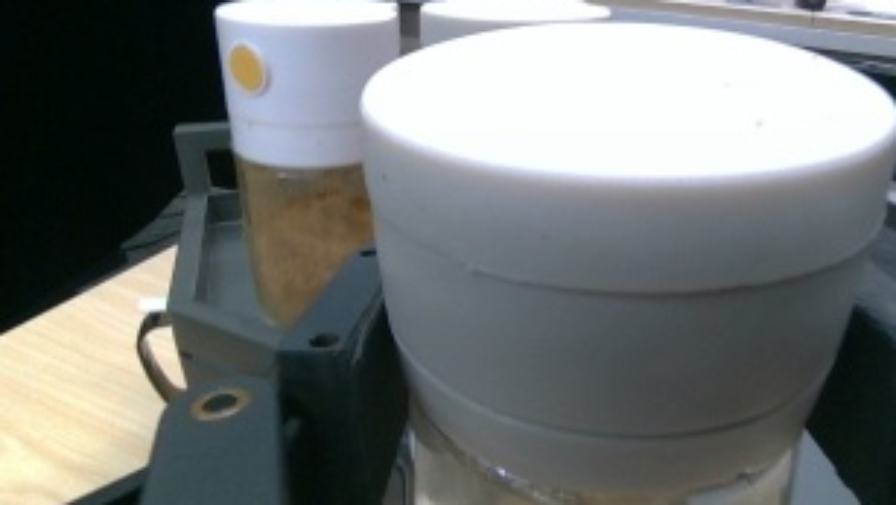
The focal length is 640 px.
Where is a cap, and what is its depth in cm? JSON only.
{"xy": [637, 182], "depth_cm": 5.1}
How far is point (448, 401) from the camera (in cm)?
6.9
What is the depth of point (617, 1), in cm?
154.3
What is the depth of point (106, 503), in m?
0.063
